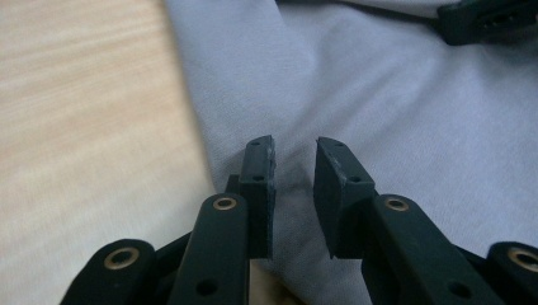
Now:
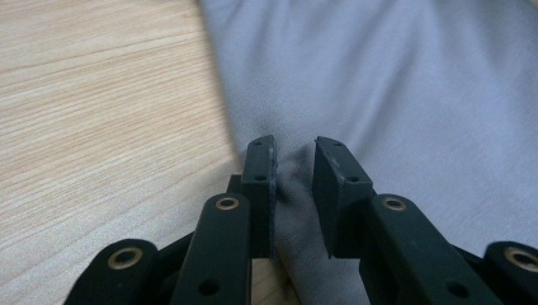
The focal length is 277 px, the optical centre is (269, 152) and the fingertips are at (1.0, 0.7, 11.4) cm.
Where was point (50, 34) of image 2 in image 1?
[21, 26]
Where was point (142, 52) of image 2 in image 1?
[114, 42]
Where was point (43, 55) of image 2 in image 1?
[15, 47]
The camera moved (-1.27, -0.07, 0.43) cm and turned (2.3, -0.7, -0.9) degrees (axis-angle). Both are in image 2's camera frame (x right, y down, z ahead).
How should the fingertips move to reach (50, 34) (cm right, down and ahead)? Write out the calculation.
Match in image 1: (21, 26)
Lens distortion: small
Corrected for the turn = (21, 26) rotated by (-2.3, 0.7, 0.9) degrees = (33, 37)
Disparity in x = 33 - 50 = -17 px
Pixels from centre = 33 - 269 = -236 px
Depth = (focal length * move right - pixels from centre * move ahead) / disparity = (277 * (-1.27) - (-236) * 0.43) / (-17) = (-351.79 - (-101.48)) / (-17) = -250.31 / (-17) = 14.7 cm
Right of the camera ~ -11.8 cm
Down from the camera ~ -6.4 cm
From the fingertips = (right, down, depth) - fingertips = (-11.8, -6.4, 14.7) - (1.0, 0.7, 11.4) = (-12.8, -7.1, 3.3) cm
Would the fingertips close on that exact spot? no
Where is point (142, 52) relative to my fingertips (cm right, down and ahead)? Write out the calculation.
Match in image 1: (114, 42)
Lens distortion: small
Corrected for the turn = (114, 42) rotated by (-2.3, 0.7, 0.9) degrees = (122, 53)
Disparity in x = 122 - 142 = -20 px
Pixels from centre = 122 - 269 = -147 px
Depth = (focal length * move right - pixels from centre * move ahead) / disparity = (277 * (-1.27) - (-147) * 0.43) / (-20) = (-351.79 - (-63.21)) / (-20) = -288.58 / (-20) = 14.4 cm
Right of the camera = (x - centre x) * depth / focal length = (142 - 269) * 14.4 / 277 = -6.6 cm
Down from the camera = (y - centre y) * depth / focal length = (52 - 152) * 14.4 / 277 = -5.2 cm
From the fingertips = (right, down, depth) - fingertips = (-6.6, -5.2, 14.4) - (1.0, 0.7, 11.4) = (-7.6, -5.9, 3.0) cm
Would the fingertips close on that exact spot? no
